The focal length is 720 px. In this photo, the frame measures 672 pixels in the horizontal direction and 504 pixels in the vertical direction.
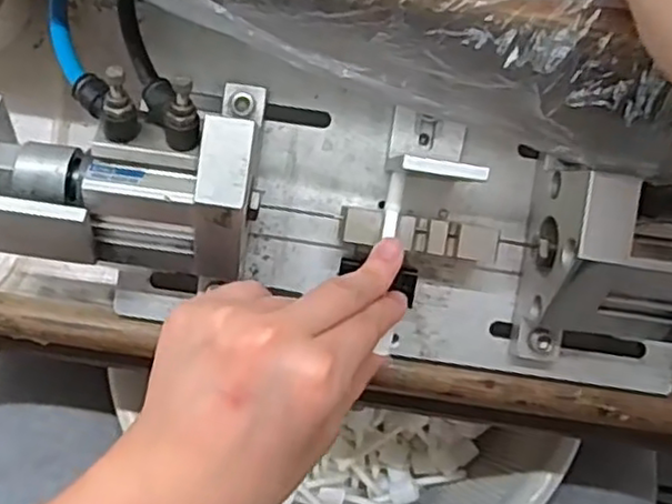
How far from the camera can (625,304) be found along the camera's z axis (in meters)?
0.322

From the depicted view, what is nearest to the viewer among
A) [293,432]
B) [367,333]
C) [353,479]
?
[293,432]

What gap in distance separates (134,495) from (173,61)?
0.660 feet

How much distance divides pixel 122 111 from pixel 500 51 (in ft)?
0.481

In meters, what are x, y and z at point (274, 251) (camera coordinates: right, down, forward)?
(-0.031, -0.001, 0.359)

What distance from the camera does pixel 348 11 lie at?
0.251m

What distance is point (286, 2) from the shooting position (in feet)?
0.829

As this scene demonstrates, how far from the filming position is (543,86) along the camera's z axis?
0.868 ft

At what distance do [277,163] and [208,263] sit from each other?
0.227 ft

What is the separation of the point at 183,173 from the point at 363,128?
0.342 ft

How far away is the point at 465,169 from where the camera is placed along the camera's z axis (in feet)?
0.989

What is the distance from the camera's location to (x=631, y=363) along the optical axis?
378 millimetres

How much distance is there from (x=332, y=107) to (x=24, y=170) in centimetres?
14.6

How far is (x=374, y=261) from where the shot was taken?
1.048 ft

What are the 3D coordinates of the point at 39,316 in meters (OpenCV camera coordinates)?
(-0.151, 0.033, 0.361)

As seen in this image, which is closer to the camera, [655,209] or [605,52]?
[605,52]

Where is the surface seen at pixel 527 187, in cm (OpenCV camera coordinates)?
(9.4, -3.3, 36.4)

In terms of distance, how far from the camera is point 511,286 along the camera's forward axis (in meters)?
0.368

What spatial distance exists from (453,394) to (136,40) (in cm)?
23.2

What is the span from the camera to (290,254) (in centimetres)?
36.0

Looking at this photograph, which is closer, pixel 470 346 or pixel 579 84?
pixel 579 84

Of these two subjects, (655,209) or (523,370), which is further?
(523,370)

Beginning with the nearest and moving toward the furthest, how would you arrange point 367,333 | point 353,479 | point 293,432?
point 293,432, point 367,333, point 353,479
